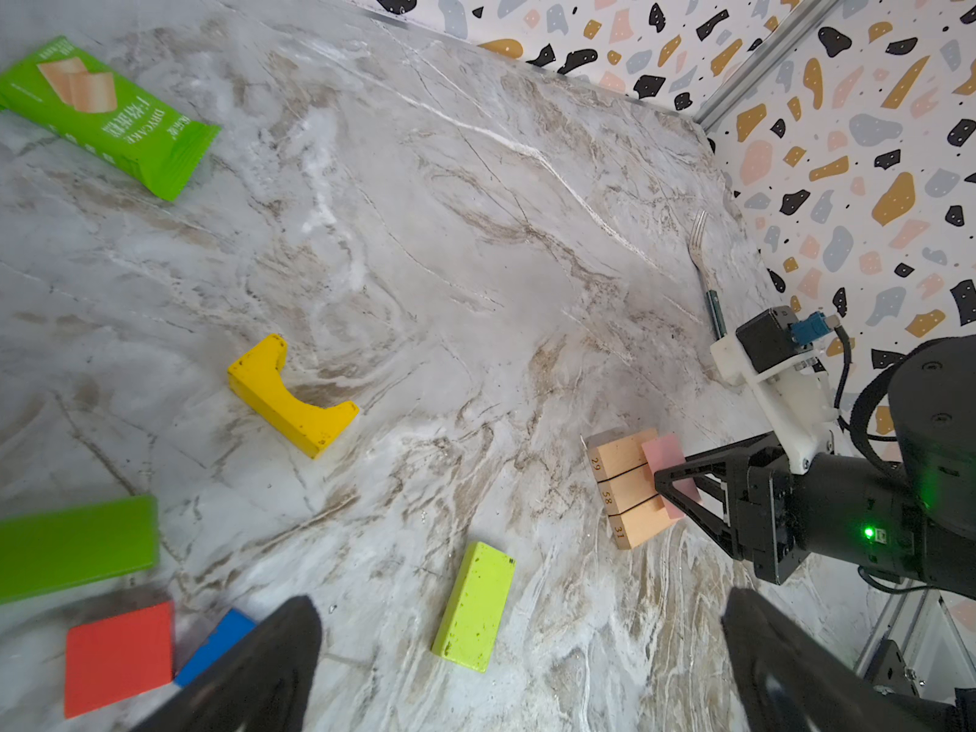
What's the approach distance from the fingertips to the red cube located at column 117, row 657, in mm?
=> The red cube located at column 117, row 657 lies ahead of the gripper tips, along the gripper axis, by 40 millimetres.
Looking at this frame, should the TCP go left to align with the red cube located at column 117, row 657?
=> Yes
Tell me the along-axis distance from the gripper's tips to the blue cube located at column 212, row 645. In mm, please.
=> The along-axis distance from the fingertips to the blue cube located at column 212, row 645 works out to 52 millimetres.
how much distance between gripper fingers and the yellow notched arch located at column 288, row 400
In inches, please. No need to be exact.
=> Measured at the fingertips, my distance to the yellow notched arch located at column 288, row 400 is 7 inches.
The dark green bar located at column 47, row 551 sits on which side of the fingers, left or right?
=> The side of the gripper that the dark green bar located at column 47, row 551 is on is the left.
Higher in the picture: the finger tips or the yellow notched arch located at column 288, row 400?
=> The yellow notched arch located at column 288, row 400 is higher in the picture.
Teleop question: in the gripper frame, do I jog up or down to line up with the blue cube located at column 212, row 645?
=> For pointing at the blue cube located at column 212, row 645, the required vertical shift in the tool frame is down.
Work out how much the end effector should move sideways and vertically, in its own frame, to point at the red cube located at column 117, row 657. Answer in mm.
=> The alignment correction needed for the red cube located at column 117, row 657 in the gripper's own frame is 159 millimetres to the left and 74 millimetres down.
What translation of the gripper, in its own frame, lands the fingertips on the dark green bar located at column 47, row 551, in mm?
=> Measured from the fingertips in the gripper's own frame, the dark green bar located at column 47, row 551 lies 186 millimetres to the left, 39 millimetres down and 58 millimetres forward.
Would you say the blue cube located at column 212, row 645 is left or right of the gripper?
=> Relative to the gripper, the blue cube located at column 212, row 645 is on the left.
